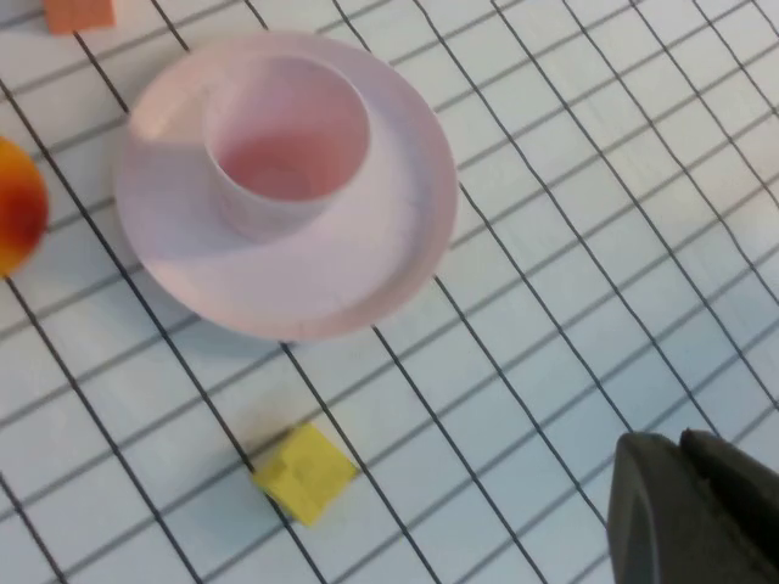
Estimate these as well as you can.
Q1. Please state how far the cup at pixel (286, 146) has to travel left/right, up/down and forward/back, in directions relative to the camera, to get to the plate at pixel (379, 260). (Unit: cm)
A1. 5.0 cm right, then 6.2 cm down, then 1.5 cm forward

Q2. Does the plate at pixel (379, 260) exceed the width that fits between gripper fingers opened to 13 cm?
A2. yes

